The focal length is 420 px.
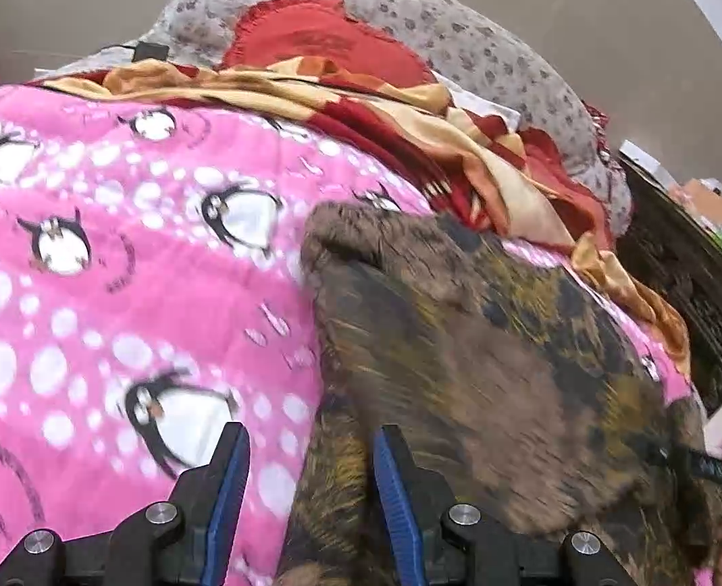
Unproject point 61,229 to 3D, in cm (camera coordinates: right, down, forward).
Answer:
(-15.3, -3.8, 17.3)

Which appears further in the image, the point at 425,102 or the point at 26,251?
the point at 425,102

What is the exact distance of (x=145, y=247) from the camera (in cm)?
20.1

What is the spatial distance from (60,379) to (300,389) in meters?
0.113

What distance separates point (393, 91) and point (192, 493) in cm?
54.3

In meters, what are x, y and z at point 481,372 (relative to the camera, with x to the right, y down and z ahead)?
(0.071, 0.045, 0.233)

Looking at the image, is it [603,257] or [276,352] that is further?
[603,257]

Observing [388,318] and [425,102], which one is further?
[425,102]

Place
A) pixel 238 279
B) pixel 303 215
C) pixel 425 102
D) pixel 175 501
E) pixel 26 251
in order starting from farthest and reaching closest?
pixel 425 102 > pixel 303 215 > pixel 238 279 > pixel 26 251 > pixel 175 501

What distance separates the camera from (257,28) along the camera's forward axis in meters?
0.651

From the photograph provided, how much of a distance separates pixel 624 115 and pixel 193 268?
1601mm

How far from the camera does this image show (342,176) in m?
0.308

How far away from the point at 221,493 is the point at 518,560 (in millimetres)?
64

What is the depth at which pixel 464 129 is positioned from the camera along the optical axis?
0.515 m

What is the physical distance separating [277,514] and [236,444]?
6.9 centimetres

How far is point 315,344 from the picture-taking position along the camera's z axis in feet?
0.736

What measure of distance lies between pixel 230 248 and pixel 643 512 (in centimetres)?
34.9

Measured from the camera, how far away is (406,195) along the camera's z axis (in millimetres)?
340

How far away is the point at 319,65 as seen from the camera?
548 mm

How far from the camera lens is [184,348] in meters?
0.176

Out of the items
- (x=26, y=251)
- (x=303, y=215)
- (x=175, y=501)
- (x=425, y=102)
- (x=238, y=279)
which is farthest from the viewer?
(x=425, y=102)

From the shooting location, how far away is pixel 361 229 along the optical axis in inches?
9.88

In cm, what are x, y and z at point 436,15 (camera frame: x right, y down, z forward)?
(18.7, -62.7, 77.6)
